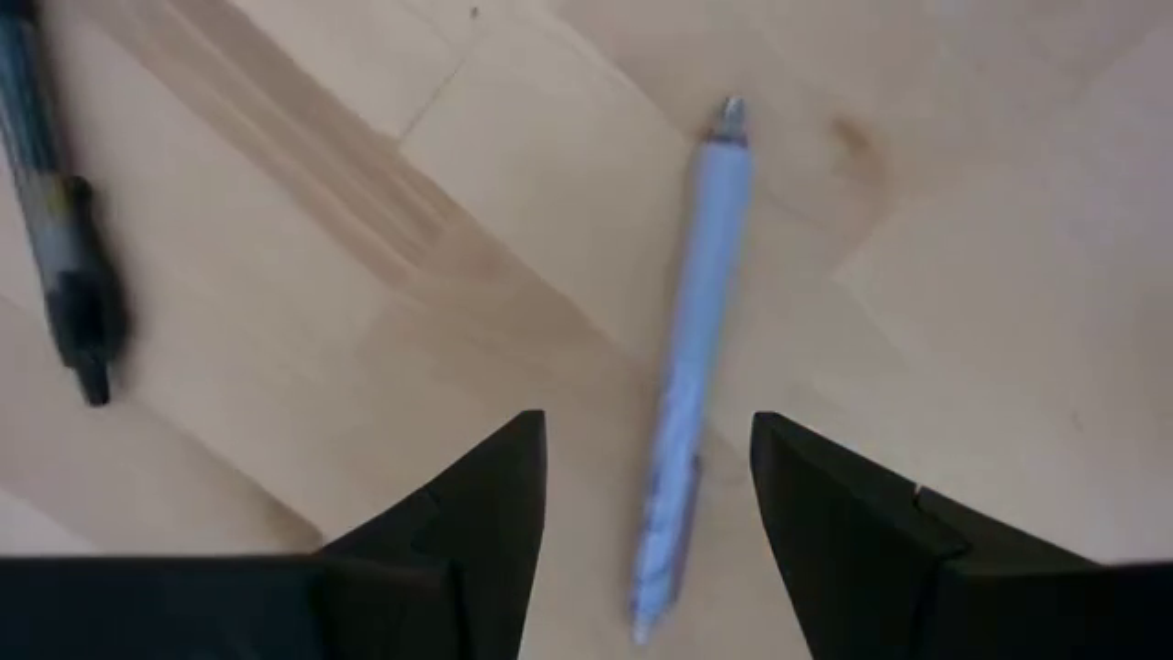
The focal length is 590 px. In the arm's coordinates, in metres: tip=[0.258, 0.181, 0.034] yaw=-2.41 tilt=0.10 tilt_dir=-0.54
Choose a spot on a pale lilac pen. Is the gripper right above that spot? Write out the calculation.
Pale lilac pen: pixel (688, 369)
Where the gripper would land: (635, 361)
Gap right in the image ≈ 0.013 m
Gap up in the image ≈ 0.001 m
Image right, in the arm's axes = (cos(yaw), sin(yaw)) = (cos(-2.41), sin(-2.41)) = (-0.744, -0.668)
Image up, in the arm's axes = (-sin(yaw), cos(yaw)) = (0.668, -0.744)
Move = gap right · image right + gap up · image up = 0.013 · (-0.744, -0.668) + 0.001 · (0.668, -0.744) = (-0.009, -0.009) m
New position = tip + move = (0.258, 0.181) + (-0.009, -0.009) = (0.249, 0.172) m
Length of the move = √((-0.009)² + (-0.009)²) = 0.013 m
Lined up (within 0.02 m)? 0.013 < 0.02, so yes
